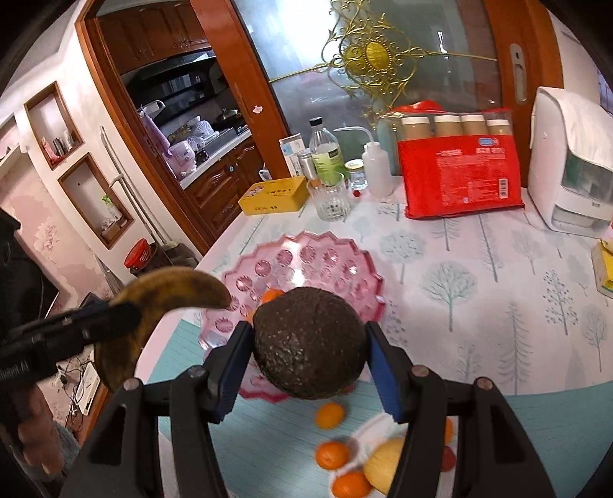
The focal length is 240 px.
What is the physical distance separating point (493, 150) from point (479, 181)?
75 mm

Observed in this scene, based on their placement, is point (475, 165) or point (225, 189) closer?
point (475, 165)

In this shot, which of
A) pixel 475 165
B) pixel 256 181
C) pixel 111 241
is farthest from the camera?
pixel 256 181

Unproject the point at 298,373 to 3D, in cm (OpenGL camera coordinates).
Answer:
(-0.4, -4.4, -8.7)

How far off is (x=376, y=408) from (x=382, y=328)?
0.117 metres

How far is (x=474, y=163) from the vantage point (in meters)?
0.329

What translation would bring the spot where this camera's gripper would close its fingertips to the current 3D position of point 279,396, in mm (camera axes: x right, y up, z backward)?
(-32, -109, -96)

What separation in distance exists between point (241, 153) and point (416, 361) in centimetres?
172.7

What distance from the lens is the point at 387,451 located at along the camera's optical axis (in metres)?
0.162

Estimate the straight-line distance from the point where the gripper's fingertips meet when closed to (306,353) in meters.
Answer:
0.042

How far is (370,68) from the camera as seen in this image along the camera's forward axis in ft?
1.302

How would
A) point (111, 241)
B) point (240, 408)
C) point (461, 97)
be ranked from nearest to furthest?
point (240, 408) → point (461, 97) → point (111, 241)

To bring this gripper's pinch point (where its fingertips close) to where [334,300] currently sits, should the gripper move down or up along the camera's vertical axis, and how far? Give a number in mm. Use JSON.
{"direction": "up", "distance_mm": 20}

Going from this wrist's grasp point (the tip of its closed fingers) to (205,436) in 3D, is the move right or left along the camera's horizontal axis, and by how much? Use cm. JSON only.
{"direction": "left", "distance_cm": 3.0}

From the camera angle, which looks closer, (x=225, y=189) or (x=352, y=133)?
(x=352, y=133)

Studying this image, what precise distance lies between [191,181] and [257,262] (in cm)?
112.9

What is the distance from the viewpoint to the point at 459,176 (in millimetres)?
349

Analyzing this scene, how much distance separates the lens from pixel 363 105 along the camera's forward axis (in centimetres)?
50.4

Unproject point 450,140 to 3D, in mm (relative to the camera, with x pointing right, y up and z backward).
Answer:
(260, 223, -324)

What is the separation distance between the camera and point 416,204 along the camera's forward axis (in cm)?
40.8

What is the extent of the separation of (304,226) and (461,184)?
1.164ft

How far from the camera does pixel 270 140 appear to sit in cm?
65.3

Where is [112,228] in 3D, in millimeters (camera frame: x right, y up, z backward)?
(-1307, 236, -1149)

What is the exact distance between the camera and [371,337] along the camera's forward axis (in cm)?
10.3

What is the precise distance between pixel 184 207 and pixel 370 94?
1.092 metres

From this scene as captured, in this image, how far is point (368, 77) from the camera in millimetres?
419

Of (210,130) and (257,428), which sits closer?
(257,428)
